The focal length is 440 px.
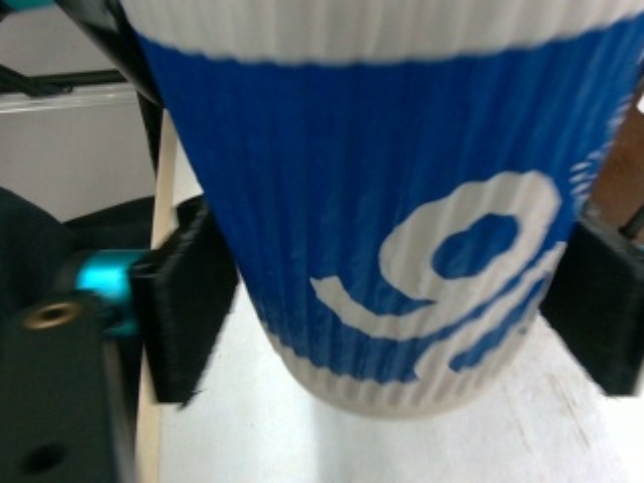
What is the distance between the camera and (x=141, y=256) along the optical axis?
85mm

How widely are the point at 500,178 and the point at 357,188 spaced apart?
18 mm

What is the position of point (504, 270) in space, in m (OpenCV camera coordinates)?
(0.028, 0.004, 0.066)

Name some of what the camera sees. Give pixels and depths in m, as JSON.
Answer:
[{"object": "cup", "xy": [401, 200], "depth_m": 0.054}]

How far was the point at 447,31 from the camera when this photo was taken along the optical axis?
0.04 meters

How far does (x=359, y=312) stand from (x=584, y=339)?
0.160ft

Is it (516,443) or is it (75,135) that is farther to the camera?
(75,135)

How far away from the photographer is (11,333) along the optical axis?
66 millimetres

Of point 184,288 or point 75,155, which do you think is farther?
point 75,155

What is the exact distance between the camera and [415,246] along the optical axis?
0.06m

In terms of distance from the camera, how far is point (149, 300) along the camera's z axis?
0.08m

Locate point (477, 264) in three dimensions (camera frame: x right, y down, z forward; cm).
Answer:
(2.3, 0.3, 6.3)

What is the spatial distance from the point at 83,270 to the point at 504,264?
2.97 inches

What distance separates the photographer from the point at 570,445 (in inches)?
6.42

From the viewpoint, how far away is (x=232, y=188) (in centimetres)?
6.3

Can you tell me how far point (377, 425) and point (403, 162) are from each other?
145 mm

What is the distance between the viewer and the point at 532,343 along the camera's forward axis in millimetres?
188

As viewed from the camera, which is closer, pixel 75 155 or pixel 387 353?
pixel 387 353
